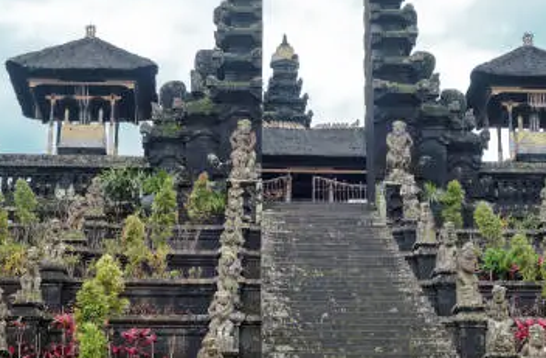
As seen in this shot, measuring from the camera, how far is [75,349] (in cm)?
1718

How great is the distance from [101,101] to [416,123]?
505 inches

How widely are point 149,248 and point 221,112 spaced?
857 cm

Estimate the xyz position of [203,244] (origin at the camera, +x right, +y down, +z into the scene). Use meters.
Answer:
(-1.49, 1.41, 25.27)

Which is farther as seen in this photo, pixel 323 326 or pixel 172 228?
pixel 172 228

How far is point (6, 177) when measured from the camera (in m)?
30.9

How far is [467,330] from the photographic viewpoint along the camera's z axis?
686 inches

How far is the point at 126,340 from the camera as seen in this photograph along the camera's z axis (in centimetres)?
1783

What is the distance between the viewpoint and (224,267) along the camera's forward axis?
18.3 meters

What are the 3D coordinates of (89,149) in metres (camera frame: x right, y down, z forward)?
(-6.00, -0.97, 38.21)

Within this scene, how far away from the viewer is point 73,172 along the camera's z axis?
3079cm

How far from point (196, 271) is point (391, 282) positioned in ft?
13.0

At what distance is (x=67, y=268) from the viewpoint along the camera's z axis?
20.0 meters

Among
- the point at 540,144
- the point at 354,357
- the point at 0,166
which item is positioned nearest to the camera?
the point at 354,357

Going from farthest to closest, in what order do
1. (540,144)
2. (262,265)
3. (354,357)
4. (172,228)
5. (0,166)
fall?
(540,144)
(0,166)
(172,228)
(262,265)
(354,357)

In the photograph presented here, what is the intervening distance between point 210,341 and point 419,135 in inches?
664

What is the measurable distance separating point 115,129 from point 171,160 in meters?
9.00

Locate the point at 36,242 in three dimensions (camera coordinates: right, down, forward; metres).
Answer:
(-4.93, 1.32, 24.50)

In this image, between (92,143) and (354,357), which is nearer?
(354,357)

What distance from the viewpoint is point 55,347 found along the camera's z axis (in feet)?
57.7

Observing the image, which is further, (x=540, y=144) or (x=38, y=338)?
(x=540, y=144)

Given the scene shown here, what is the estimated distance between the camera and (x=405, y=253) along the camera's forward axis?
2197 centimetres

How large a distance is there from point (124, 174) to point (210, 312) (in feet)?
40.6
